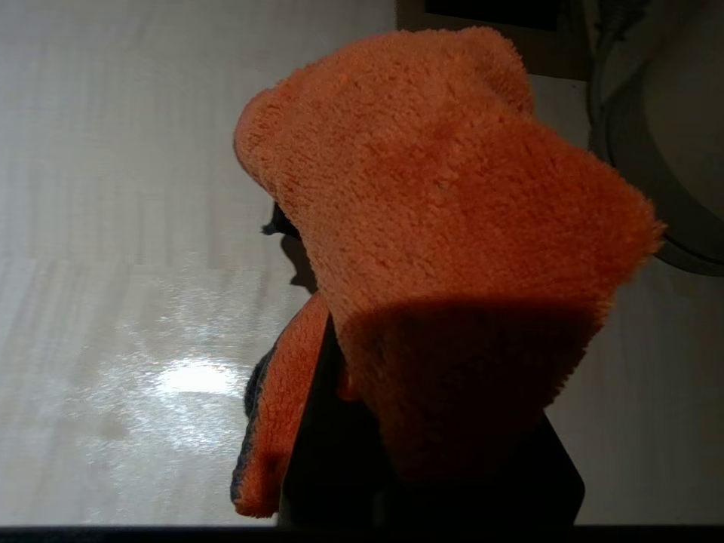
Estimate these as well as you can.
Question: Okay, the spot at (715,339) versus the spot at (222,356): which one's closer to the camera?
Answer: the spot at (222,356)

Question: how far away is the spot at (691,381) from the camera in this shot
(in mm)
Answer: 262 mm

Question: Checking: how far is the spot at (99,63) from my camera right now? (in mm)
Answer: 239 mm

